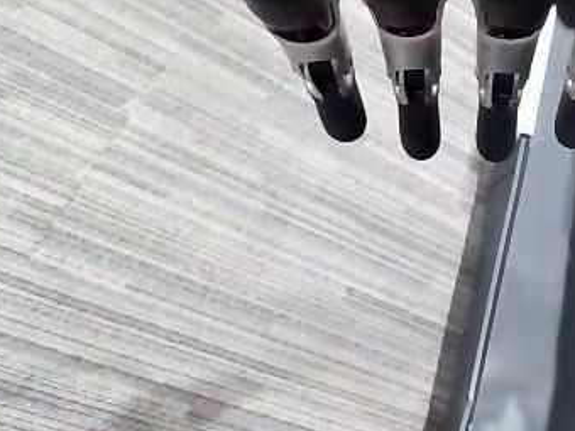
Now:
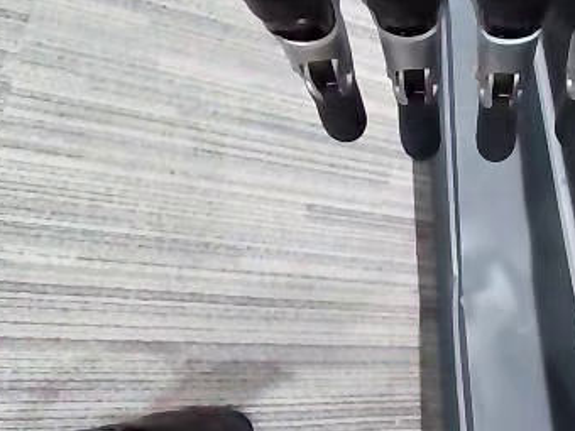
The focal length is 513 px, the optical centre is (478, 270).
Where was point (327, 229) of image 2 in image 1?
[360, 315]
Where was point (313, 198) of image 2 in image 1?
[356, 283]
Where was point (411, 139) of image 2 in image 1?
on the gripper
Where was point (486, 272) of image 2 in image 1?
[502, 404]
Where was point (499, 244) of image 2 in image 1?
[522, 379]
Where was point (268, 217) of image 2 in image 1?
[310, 290]
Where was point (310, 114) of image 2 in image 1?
[378, 206]
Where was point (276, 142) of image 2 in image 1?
[340, 224]
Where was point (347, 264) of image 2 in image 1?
[369, 355]
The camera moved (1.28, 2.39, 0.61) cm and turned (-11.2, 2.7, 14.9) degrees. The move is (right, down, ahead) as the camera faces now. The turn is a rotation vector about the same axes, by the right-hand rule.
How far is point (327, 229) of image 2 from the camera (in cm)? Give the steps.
Match in image 1: (360, 315)
Lens distortion: small
Without the rotation = (360, 315) rotated by (11.2, -2.7, -14.9) degrees = (338, 248)
Disparity in y = 248 - 229 = 19 px
Pixels from centre = 248 - 270 = -22 px
Depth = (focal length * move down - pixels from centre * move ahead) / disparity = (513 * 2.39 - (-22) * 0.61) / 19 = (1226.07 - (-13.42)) / 19 = 1239.49 / 19 = 65.2 cm
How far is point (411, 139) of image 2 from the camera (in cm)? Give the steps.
Match in image 1: it moves with the camera, so can't triangulate
Estimated depth: about 17.9 cm
